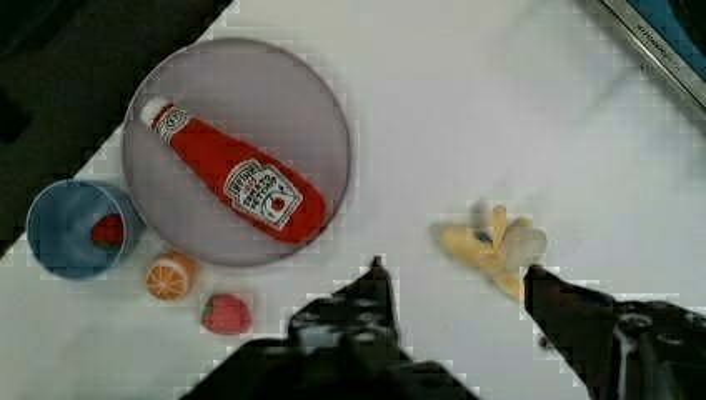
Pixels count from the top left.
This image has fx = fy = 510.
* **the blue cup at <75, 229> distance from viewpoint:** 58 centimetres
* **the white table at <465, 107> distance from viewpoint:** 60 centimetres
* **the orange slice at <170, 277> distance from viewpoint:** 55 centimetres
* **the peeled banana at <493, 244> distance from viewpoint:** 58 centimetres
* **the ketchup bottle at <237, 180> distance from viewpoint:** 53 centimetres
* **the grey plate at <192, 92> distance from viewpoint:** 59 centimetres
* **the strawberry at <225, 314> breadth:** 5 centimetres
